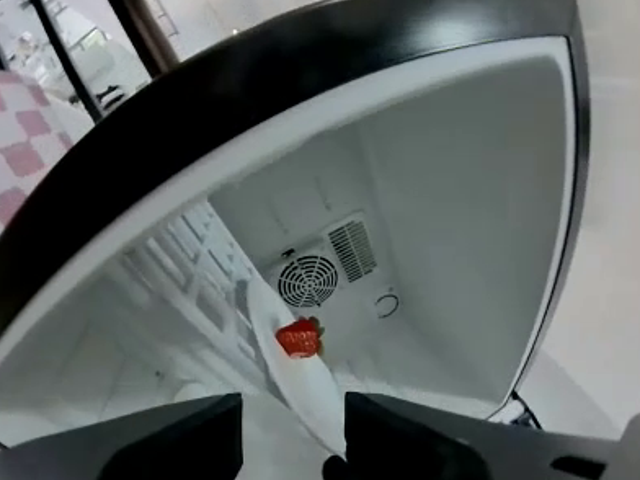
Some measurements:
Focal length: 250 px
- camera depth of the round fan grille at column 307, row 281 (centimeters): 30.8
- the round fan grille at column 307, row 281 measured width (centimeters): 7.7
